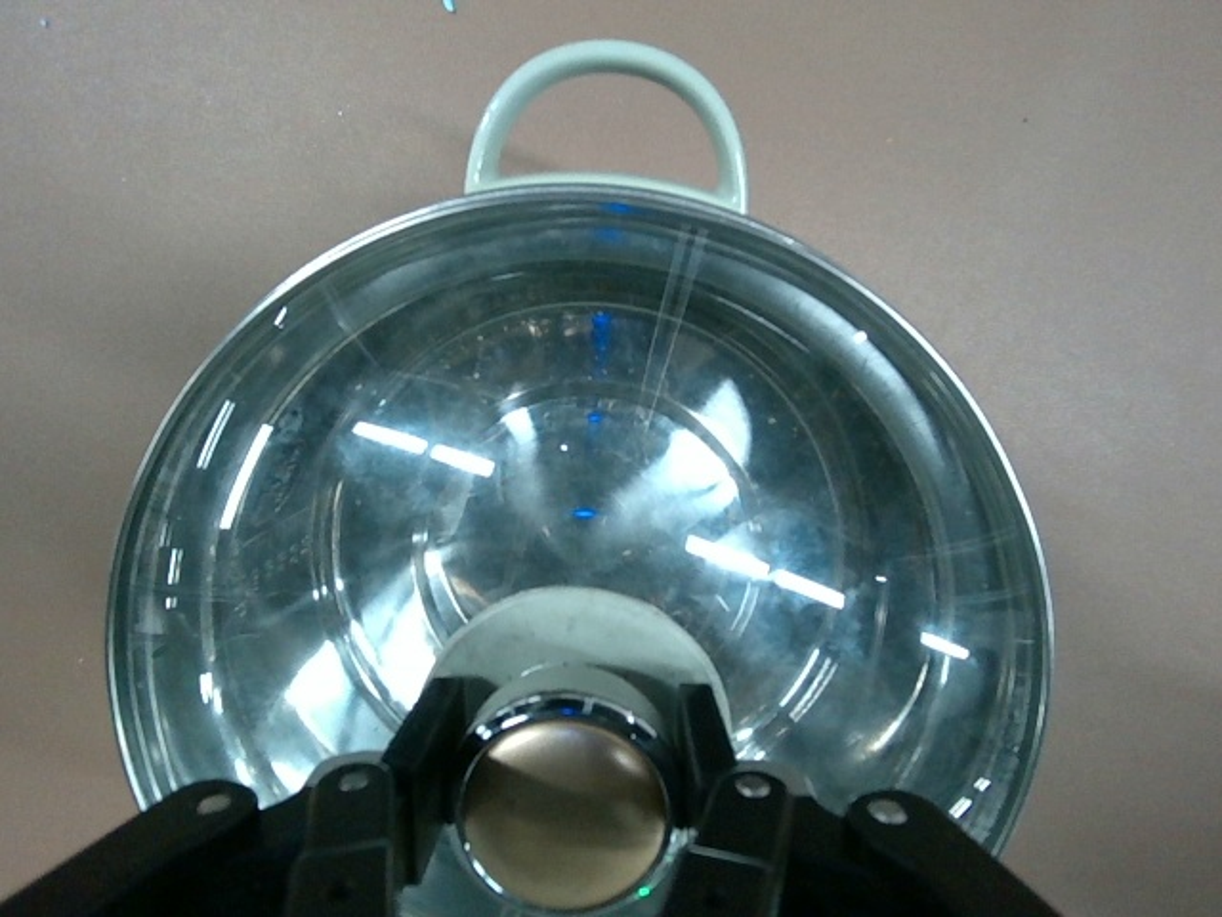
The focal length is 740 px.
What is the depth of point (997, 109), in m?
0.291
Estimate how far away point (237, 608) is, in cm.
21.7
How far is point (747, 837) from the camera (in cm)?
9.9
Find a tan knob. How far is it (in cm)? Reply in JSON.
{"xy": [566, 805], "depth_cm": 13.4}
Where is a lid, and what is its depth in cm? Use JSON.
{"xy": [573, 480], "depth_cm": 28.4}
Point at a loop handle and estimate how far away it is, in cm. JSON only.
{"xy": [604, 111], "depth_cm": 29.2}
